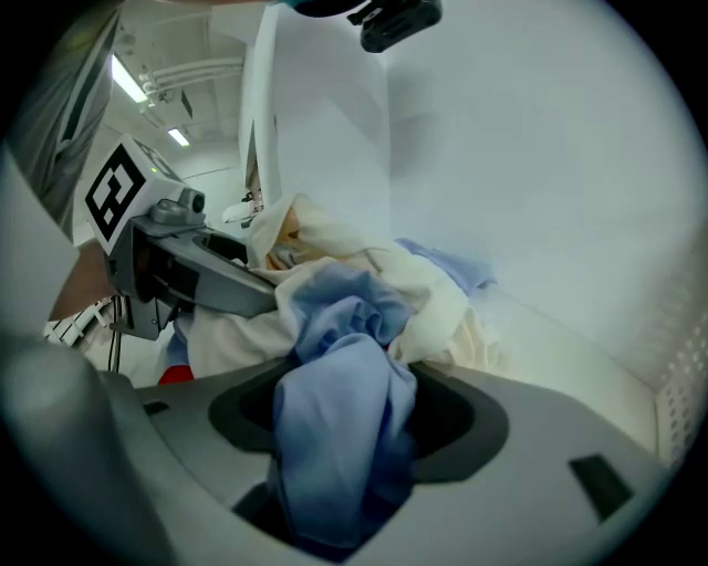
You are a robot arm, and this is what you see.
Depth of point (x=408, y=195) from the viewer? Reply in plain English.

Around 29.0cm.

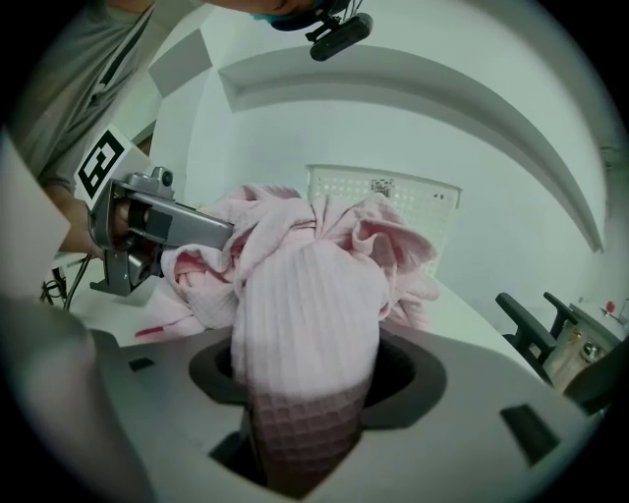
Depth of point (x=407, y=210) from the viewer? Reply in plain English.

Around 25.4cm.

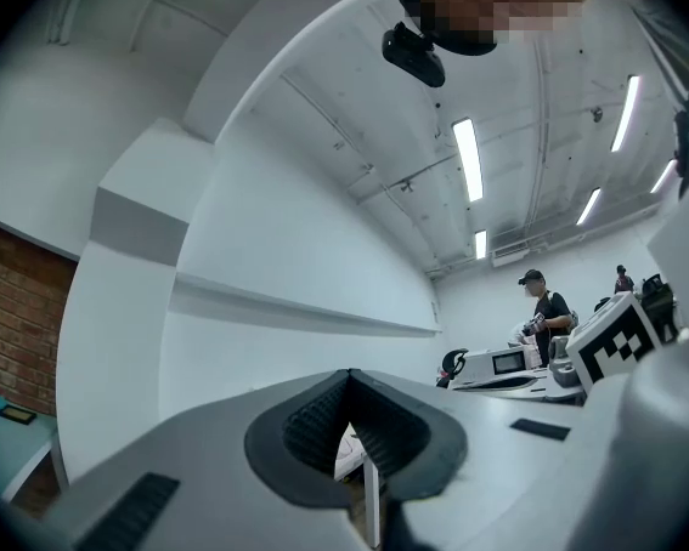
Depth of point (x=498, y=268) from the viewer? Reply in plain English.

Around 392.2cm.

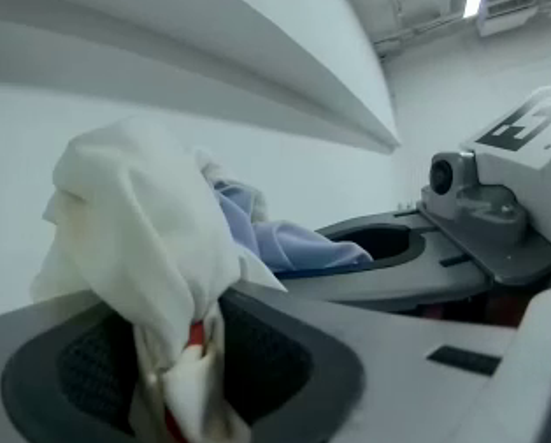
Depth of point (x=14, y=37) from the viewer? Reply in plain English.

Around 14.7cm.

